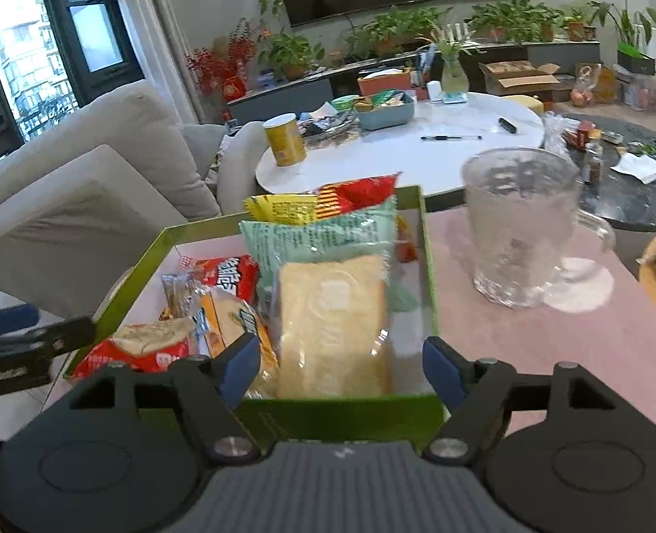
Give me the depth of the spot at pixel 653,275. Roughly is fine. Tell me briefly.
Looking through the camera, the spot at pixel 653,275 is about 13 in away.

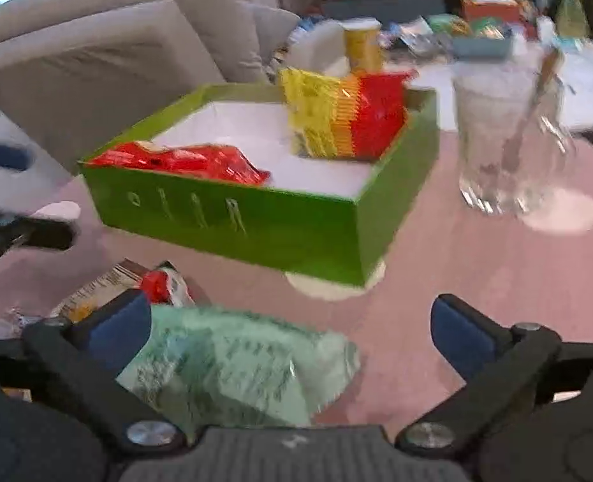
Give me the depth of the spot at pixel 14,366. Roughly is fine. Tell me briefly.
Looking through the camera, the spot at pixel 14,366 is about 3 in away.

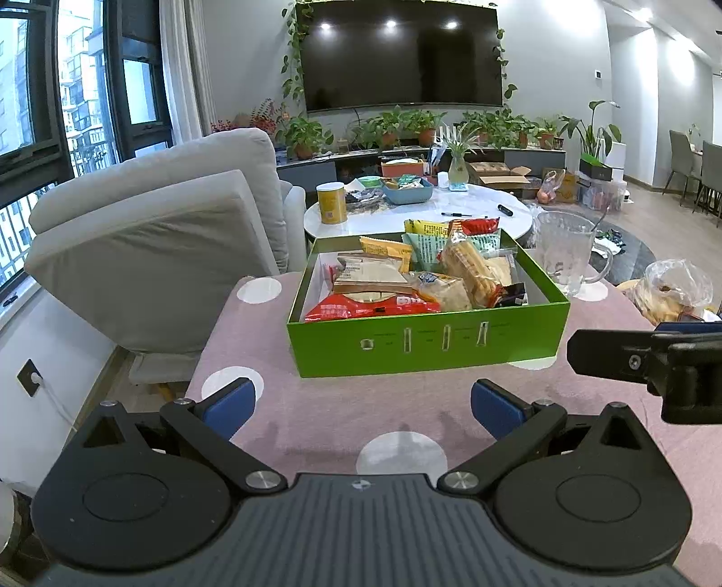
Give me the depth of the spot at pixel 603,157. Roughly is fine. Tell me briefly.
Looking through the camera, the spot at pixel 603,157 is about 88 in away.

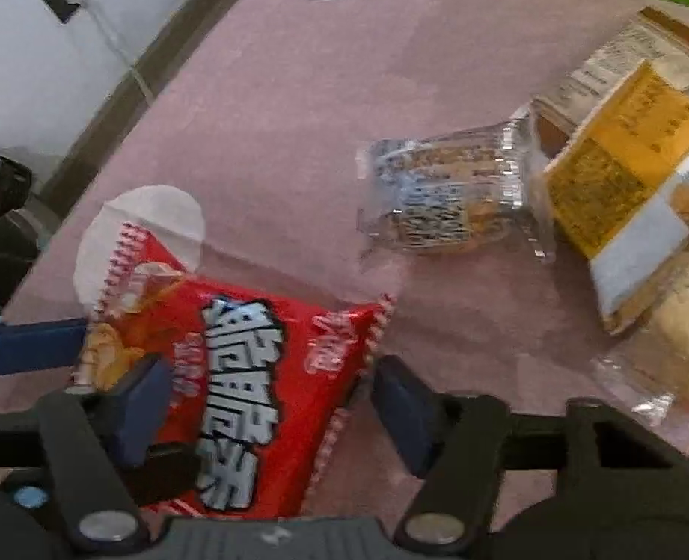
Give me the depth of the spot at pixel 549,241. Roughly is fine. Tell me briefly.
Looking through the camera, the spot at pixel 549,241 is about 6 in away.

